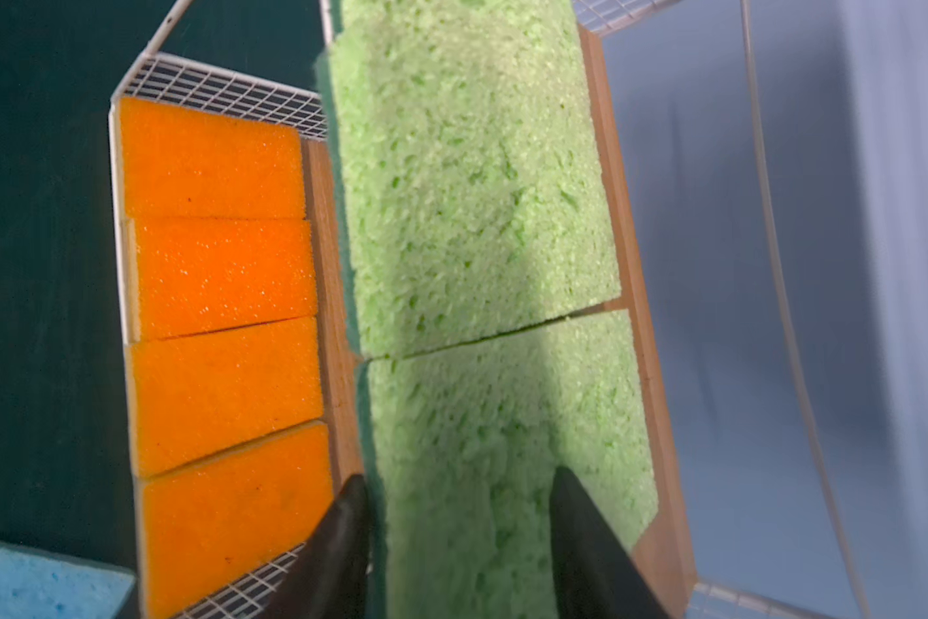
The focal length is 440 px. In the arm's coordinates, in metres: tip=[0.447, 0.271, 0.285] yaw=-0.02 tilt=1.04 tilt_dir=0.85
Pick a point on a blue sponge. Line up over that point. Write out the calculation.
Blue sponge: at (23, 605)
Spot straight below the gripper: (445, 495)
Error right in the image ~ -0.030 m
Error up in the image ~ -0.082 m
Image right, in the arm's axes = (cos(yaw), sin(yaw)) = (cos(-0.02), sin(-0.02)) = (1.000, -0.020)
Image up, in the arm's axes = (-sin(yaw), cos(yaw)) = (0.020, 1.000)
Move = error right * image right + error up * image up = -0.030 * (1.000, -0.020) + (-0.082) * (0.020, 1.000) = (-0.032, -0.081) m
Goal = tip + move = (0.447, 0.271) + (-0.032, -0.081) = (0.415, 0.190) m
Distance to move = sqrt((-0.032)**2 + (-0.081)**2) = 0.087 m
Lined up before the move (within 0.02 m)? 0.087 >= 0.02, so no
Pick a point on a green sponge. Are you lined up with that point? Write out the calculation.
Green sponge: at (489, 412)
Spot straight below the gripper: (445, 495)
Error right in the image ~ 0.012 m
Error up in the image ~ 0.015 m
Image right, in the arm's axes = (cos(yaw), sin(yaw)) = (cos(-0.02), sin(-0.02)) = (1.000, -0.020)
Image up, in the arm's axes = (-sin(yaw), cos(yaw)) = (0.020, 1.000)
Move = error right * image right + error up * image up = 0.012 * (1.000, -0.020) + 0.015 * (0.020, 1.000) = (0.012, 0.015) m
Goal = tip + move = (0.447, 0.271) + (0.012, 0.015) = (0.459, 0.286) m
Distance to move = sqrt(0.012**2 + 0.015**2) = 0.019 m
Lined up (within 0.02 m)? 0.019 < 0.02, so yes
